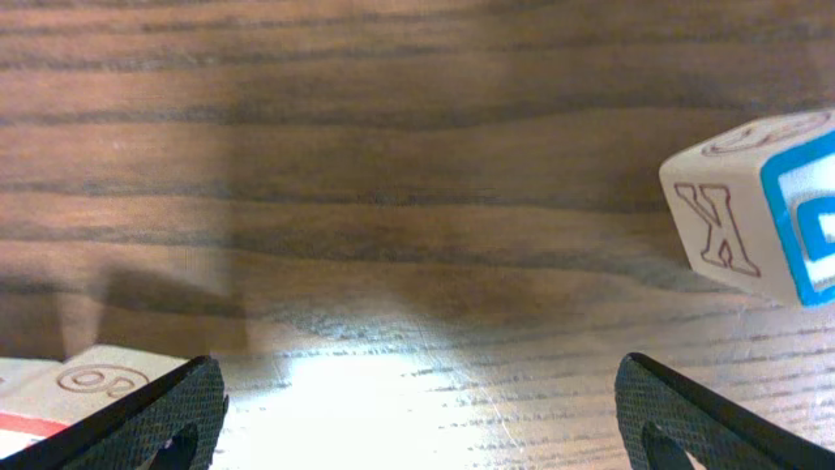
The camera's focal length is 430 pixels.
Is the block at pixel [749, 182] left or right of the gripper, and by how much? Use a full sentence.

Measured sideways from the fingers, the position of the block at pixel [749, 182] is 2.4 inches right.

